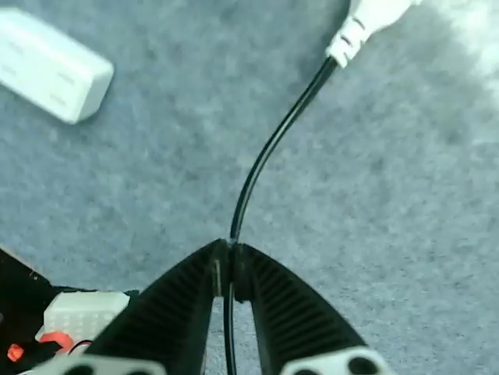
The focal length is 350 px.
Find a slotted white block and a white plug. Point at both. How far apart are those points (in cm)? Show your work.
Slotted white block: pixel (51, 74), depth ≈ 14.0 cm
White plug: pixel (366, 20), depth ≈ 13.4 cm
Difference in the image plane ≈ 12.5 cm
Depth difference = 14.0 - 13.4 = 0.6 cm
Straight-line distance = √(difference in the image plane² + depth difference²) = √(12.5² + 0.6²) = 12.5 cm
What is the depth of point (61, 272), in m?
0.23
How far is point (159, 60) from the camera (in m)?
0.15
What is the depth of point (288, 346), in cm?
8.4
